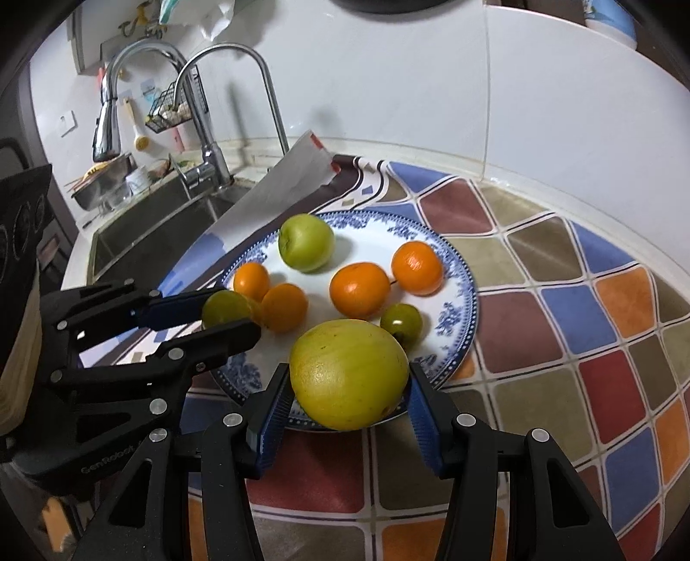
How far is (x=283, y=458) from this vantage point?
0.132 meters

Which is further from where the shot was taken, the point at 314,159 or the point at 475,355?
the point at 314,159

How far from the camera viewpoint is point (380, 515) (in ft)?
0.344

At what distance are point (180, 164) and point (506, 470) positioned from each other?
111.5cm

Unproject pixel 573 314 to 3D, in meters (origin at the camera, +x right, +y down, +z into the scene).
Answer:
(0.191, 0.015, 0.165)

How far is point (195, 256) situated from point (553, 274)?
15.71 inches

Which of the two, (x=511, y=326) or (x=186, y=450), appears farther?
(x=511, y=326)

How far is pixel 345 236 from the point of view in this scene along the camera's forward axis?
10.19 inches

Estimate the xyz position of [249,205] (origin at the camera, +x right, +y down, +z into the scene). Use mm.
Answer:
(-120, -111, 293)

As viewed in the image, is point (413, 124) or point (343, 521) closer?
point (343, 521)

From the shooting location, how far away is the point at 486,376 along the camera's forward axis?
0.150m

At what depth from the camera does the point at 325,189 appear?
34.4cm

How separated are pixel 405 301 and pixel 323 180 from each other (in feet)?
0.776

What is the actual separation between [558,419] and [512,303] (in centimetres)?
9.9

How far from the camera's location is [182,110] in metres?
0.450

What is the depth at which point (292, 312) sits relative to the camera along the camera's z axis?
0.181 metres

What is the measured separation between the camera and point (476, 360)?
15.9 centimetres

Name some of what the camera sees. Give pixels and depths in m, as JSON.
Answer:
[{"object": "sink", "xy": [142, 224], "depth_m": 0.527}, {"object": "colourful diamond-patterned mat", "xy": [560, 310], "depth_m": 0.171}]
